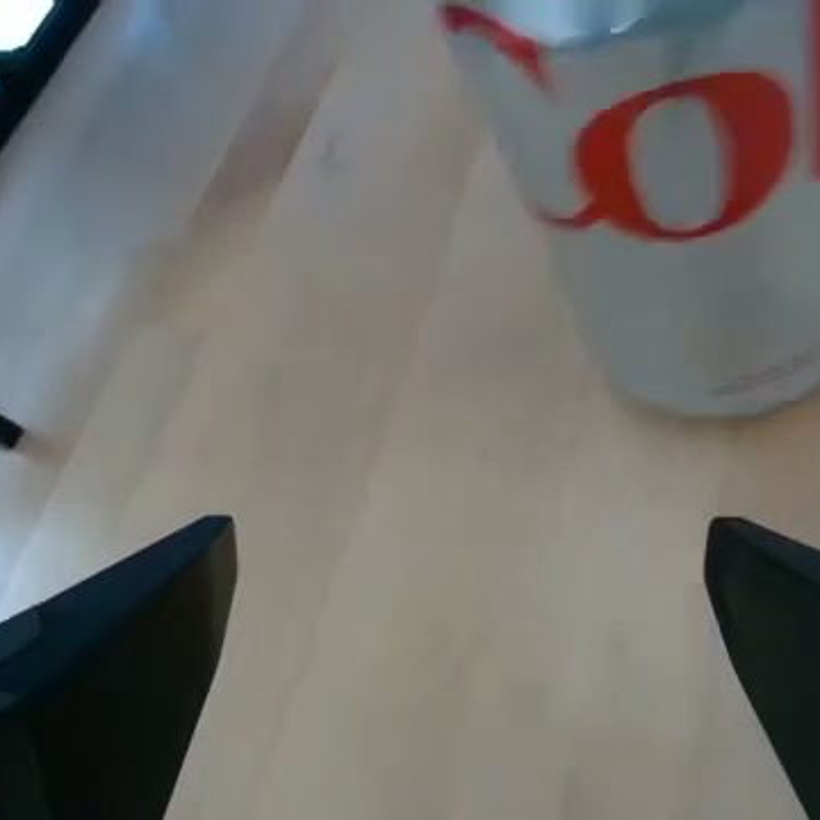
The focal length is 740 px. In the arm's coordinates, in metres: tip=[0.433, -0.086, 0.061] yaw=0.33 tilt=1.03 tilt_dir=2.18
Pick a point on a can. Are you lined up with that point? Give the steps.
Can: at (689, 112)
Where the gripper would land if lowered vertically: (580, 672)
Gap right in the image: about 0.046 m
Gap up in the image: about 0.049 m
Image right, in the arm's axes = (cos(yaw), sin(yaw)) = (cos(0.33), sin(0.33)) = (0.946, 0.324)
Image up, in the arm's axes = (-sin(yaw), cos(yaw)) = (-0.324, 0.946)
Move = gap right * image right + gap up * image up = 0.046 * (0.946, 0.324) + 0.049 * (-0.324, 0.946) = (0.028, 0.061) m
Target = tip + move = (0.433, -0.086) + (0.028, 0.061) = (0.461, -0.025) m
Length of the move = sqrt(0.028^2 + 0.061^2) = 0.067 m
Lined up (within 0.02 m)? 0.067 >= 0.02, so no
